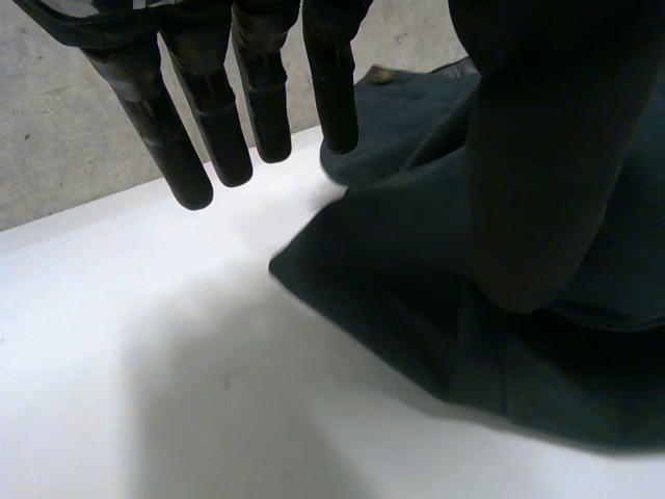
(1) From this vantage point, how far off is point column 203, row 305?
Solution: 0.211 metres
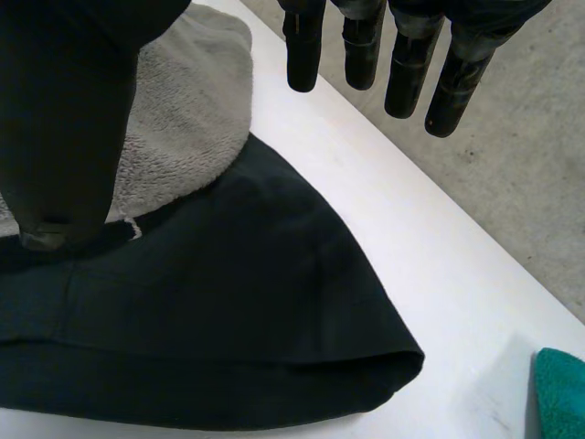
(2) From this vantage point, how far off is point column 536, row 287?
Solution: 0.559 metres
